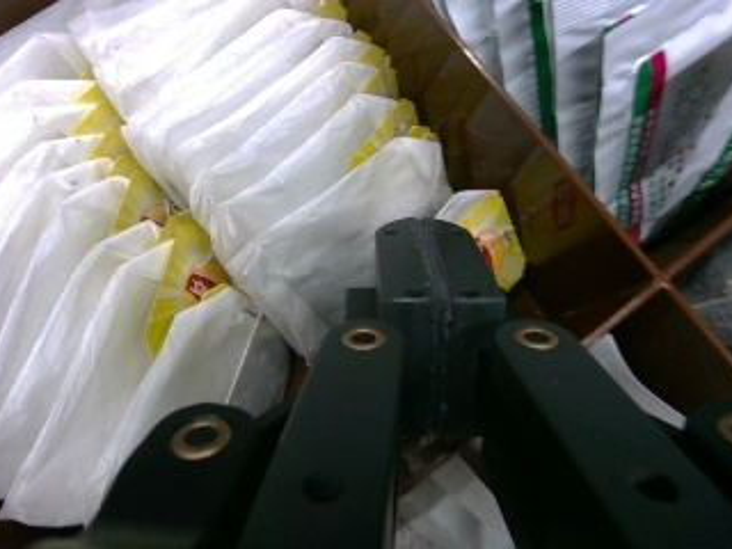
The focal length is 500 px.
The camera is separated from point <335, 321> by 116 mm.
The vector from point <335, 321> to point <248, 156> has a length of 41 mm.
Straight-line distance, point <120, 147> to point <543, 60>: 95 mm.
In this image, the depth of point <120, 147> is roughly 113 mm.
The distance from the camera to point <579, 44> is 94 mm.
